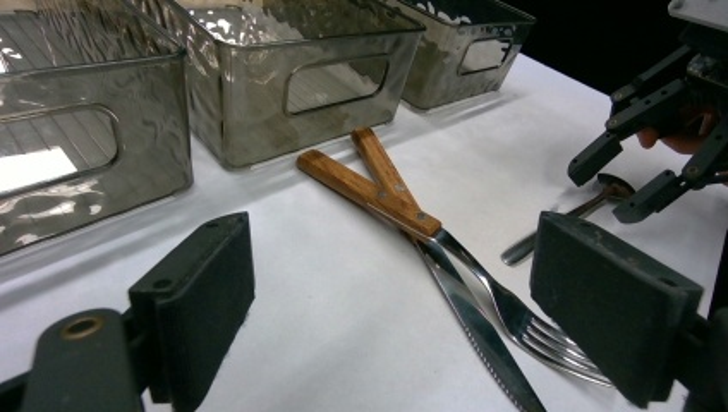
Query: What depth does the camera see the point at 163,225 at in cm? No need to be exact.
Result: 18 centimetres
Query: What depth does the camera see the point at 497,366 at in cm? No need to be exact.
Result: 17 centimetres
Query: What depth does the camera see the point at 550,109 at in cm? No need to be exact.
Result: 41 centimetres
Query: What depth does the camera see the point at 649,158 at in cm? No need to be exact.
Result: 37 centimetres
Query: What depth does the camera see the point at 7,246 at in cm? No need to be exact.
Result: 15 centimetres
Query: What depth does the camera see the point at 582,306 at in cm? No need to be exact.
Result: 8 centimetres
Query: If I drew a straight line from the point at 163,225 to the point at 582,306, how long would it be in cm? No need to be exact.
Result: 18 centimetres
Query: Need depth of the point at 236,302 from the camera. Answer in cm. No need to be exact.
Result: 9 centimetres
